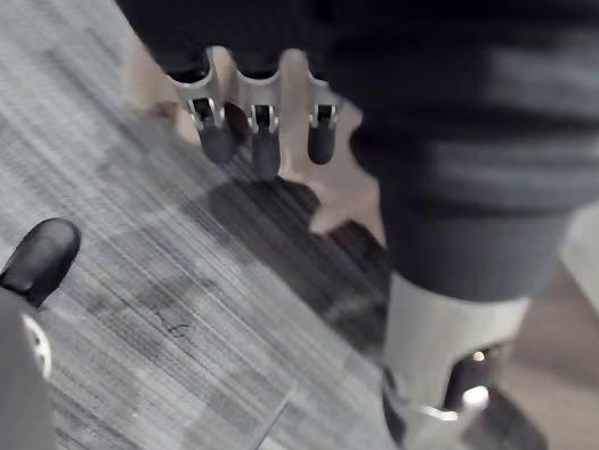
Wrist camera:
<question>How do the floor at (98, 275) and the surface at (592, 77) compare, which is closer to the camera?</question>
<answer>The surface at (592, 77)</answer>
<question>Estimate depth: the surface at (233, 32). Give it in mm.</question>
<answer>About 77 millimeters</answer>
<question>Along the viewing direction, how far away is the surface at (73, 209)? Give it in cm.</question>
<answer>About 53.1 centimeters</answer>
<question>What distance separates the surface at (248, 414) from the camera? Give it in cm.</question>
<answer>About 61.0 centimeters</answer>
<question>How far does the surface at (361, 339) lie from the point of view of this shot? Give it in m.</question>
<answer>About 0.715 meters</answer>
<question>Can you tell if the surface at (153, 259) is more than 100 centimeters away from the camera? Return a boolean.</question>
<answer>False</answer>
